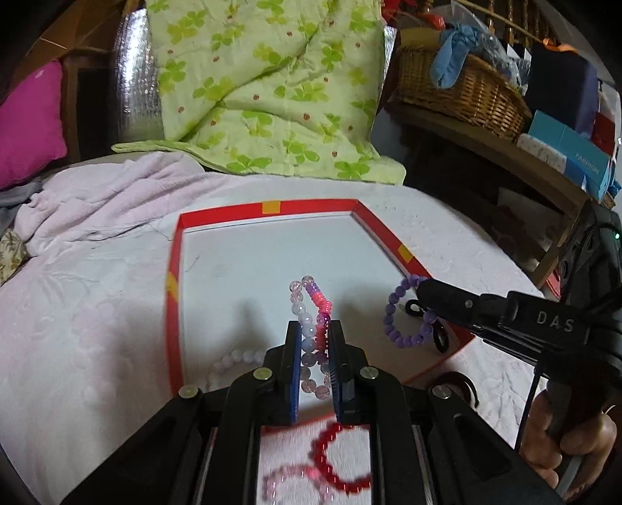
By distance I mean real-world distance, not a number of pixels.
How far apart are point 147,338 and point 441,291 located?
0.784ft

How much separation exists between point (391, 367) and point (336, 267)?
0.422ft

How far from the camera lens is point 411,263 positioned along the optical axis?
0.28 metres

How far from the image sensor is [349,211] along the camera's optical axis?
0.37m

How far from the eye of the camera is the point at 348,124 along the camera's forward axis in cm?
66.9

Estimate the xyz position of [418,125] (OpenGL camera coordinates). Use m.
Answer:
(0.381, 0.503, -0.679)

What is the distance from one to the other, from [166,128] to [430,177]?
1039 millimetres

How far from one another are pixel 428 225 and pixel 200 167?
20.06 inches

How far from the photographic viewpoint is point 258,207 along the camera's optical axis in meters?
0.31

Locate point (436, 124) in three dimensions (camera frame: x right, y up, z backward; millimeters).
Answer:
(394, 450, -576)

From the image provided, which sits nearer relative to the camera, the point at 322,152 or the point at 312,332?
the point at 312,332

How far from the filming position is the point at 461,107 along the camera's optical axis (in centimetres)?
44.3

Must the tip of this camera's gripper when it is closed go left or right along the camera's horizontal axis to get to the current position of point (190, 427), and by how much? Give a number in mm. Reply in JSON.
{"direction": "left", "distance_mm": 35}

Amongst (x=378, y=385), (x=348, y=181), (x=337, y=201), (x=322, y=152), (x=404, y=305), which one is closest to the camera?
(x=378, y=385)

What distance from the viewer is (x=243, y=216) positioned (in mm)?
308

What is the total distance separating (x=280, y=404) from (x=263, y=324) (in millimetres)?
135

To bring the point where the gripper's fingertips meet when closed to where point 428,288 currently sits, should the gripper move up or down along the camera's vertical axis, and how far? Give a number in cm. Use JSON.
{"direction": "up", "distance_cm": 2.1}

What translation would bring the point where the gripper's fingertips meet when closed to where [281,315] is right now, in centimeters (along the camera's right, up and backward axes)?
(-2.7, -0.9, -8.2)

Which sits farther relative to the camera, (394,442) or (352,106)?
(352,106)

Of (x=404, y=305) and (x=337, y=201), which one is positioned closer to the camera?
(x=404, y=305)

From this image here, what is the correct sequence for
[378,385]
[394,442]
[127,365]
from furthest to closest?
[127,365] > [378,385] > [394,442]

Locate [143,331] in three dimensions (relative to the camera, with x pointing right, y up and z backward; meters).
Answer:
(-0.156, -0.060, -0.177)

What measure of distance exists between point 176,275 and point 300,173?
0.40 metres

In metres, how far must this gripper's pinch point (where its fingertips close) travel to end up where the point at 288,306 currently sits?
0.09

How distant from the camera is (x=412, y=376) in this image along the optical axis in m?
0.18

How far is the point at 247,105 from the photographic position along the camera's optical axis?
560 mm

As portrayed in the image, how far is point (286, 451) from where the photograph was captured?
12.9 cm
